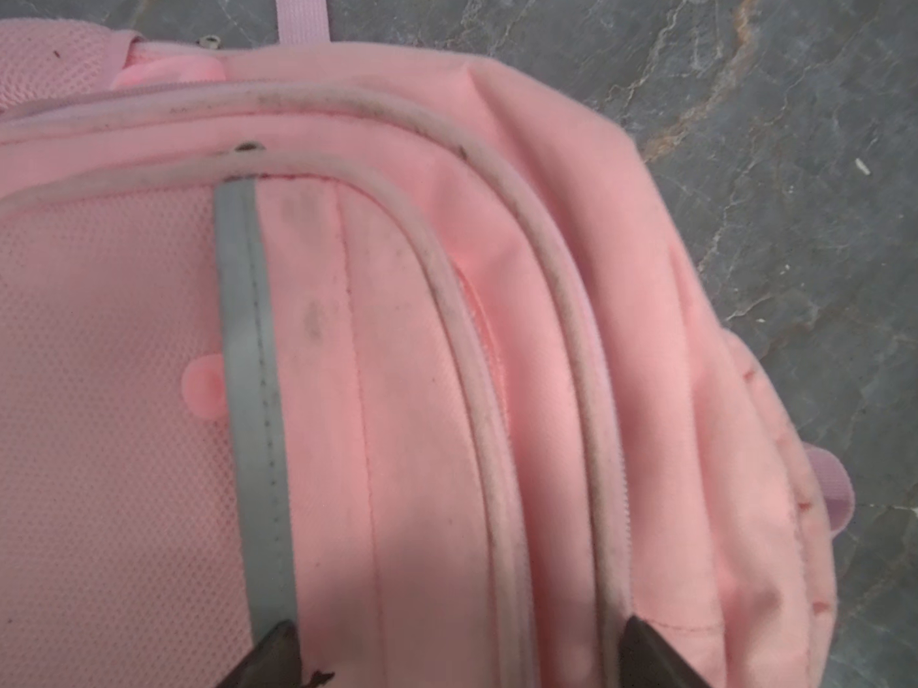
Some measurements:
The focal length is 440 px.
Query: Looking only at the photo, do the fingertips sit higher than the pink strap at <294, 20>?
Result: No.
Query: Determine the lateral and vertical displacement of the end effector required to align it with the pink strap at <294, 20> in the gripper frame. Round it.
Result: Left: 8 centimetres, up: 15 centimetres.
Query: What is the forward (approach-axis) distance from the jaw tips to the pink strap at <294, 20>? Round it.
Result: 22 centimetres.
